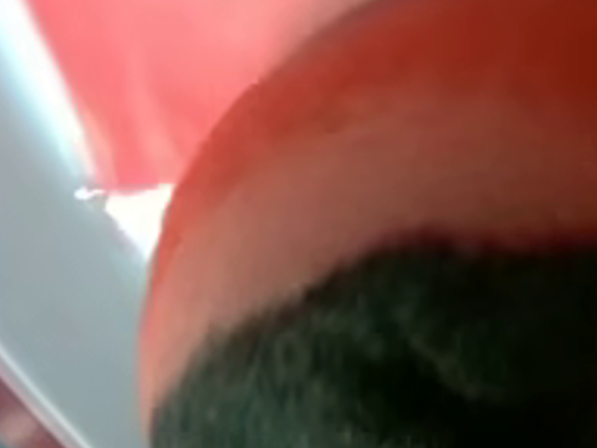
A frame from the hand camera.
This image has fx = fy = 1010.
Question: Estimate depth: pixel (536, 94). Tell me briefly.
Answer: The z-distance from the camera to pixel (536, 94) is 77mm.

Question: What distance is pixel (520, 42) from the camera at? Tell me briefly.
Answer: From the viewpoint of this photo, pixel (520, 42) is 79mm away.

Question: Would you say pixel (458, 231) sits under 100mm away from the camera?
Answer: yep

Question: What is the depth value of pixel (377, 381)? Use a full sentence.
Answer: From the look of it, pixel (377, 381) is 77mm from the camera.

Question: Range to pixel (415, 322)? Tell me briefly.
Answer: In this image, the depth of pixel (415, 322) is roughly 75mm.

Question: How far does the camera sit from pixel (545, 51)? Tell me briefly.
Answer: Pixel (545, 51) appears at a camera distance of 78mm.

